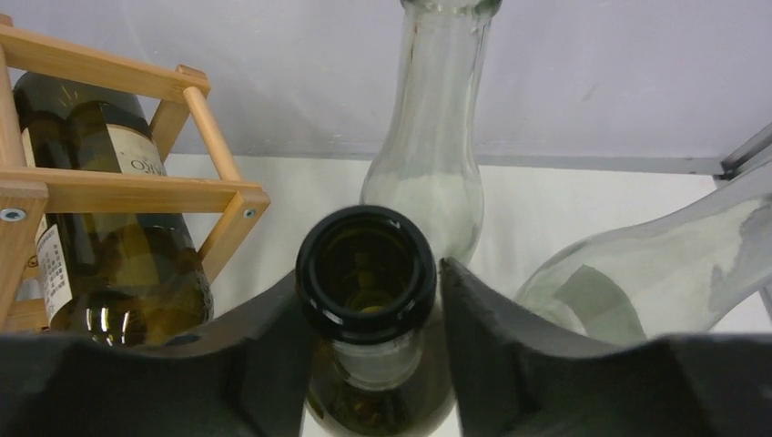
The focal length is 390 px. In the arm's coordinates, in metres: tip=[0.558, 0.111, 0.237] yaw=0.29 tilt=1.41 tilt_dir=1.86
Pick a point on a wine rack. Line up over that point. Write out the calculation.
Wine rack: pixel (38, 190)
Where the gripper would land: (383, 366)
Gap right in the image ≈ -0.138 m
Gap up in the image ≈ 0.029 m
Image right, in the arm's axes = (cos(yaw), sin(yaw)) = (cos(0.29), sin(0.29)) = (0.958, 0.286)
Image up, in the arm's axes = (-sin(yaw), cos(yaw)) = (-0.286, 0.958)
Move = gap right · image right + gap up · image up = -0.138 · (0.958, 0.286) + 0.029 · (-0.286, 0.958) = (-0.140, -0.012) m
Target = tip + move = (0.558, 0.111) + (-0.140, -0.012) = (0.418, 0.099) m
Distance to move = √((-0.140)² + (-0.012)²) = 0.141 m
Lined up already (within 0.02 m)? 0.141 ≥ 0.02, so no
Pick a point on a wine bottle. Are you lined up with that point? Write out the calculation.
Wine bottle: pixel (126, 295)
Where the gripper would land: (383, 366)
Gap right in the image ≈ -0.125 m
Gap up in the image ≈ 0.004 m
Image right, in the arm's axes = (cos(yaw), sin(yaw)) = (cos(0.29), sin(0.29)) = (0.958, 0.286)
Image up, in the arm's axes = (-sin(yaw), cos(yaw)) = (-0.286, 0.958)
Move = gap right · image right + gap up · image up = -0.125 · (0.958, 0.286) + 0.004 · (-0.286, 0.958) = (-0.121, -0.032) m
Target = tip + move = (0.558, 0.111) + (-0.121, -0.032) = (0.437, 0.079) m
Distance to move = √((-0.121)² + (-0.032)²) = 0.125 m
Lined up (within 0.02 m)? 0.125 ≥ 0.02, so no
